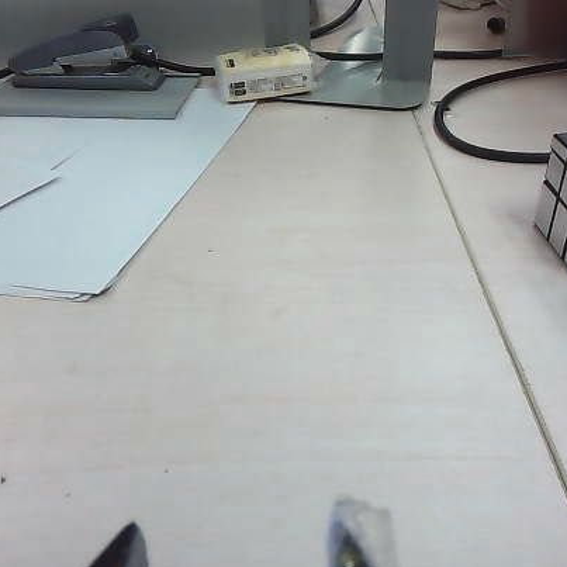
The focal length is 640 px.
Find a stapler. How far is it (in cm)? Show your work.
Location: (97, 56)
Opposite edges: (26, 50), (154, 53)
Apparent size = sqrt((154 - 26)^2 + (53 - 50)^2) = 128 px
Actual size ≈ 11.2 cm
Depth = focal length * actual size / apparent size = 640 * 11.2 / 128 = 56.0 cm
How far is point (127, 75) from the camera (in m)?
0.56
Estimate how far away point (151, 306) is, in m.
0.33
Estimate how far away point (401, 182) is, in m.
0.42
